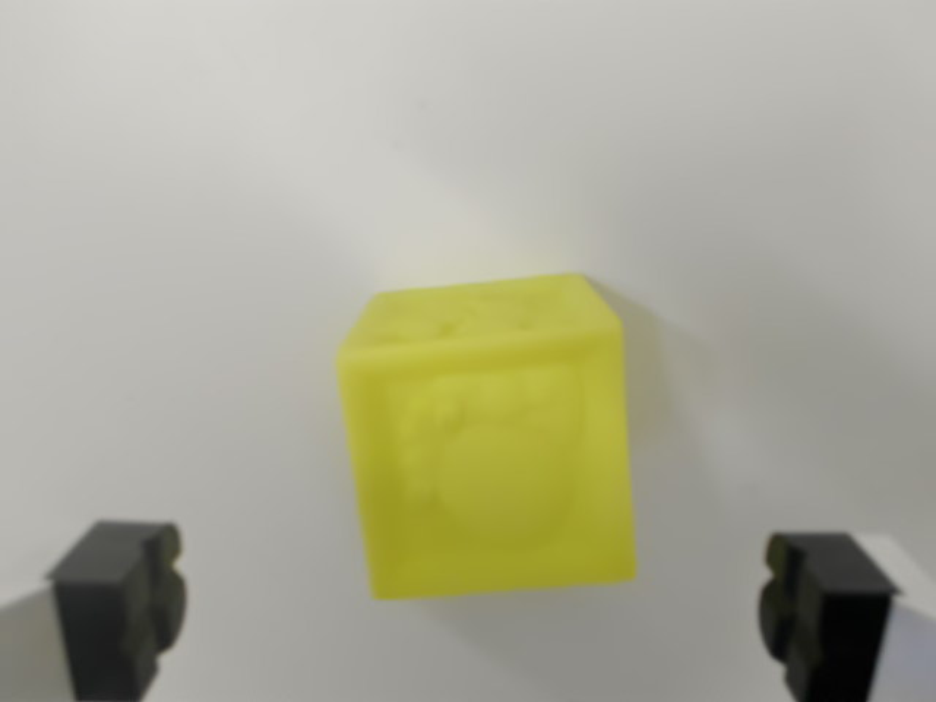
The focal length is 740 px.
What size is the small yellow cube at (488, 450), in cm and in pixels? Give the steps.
Real span ≈ 7.1 cm
Edges: (475, 283), (499, 589)
Apparent span = √((499 − 475)² + (589 − 283)²) = 307 px
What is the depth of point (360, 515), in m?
0.151
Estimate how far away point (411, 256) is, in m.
0.185
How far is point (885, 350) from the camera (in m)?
0.187
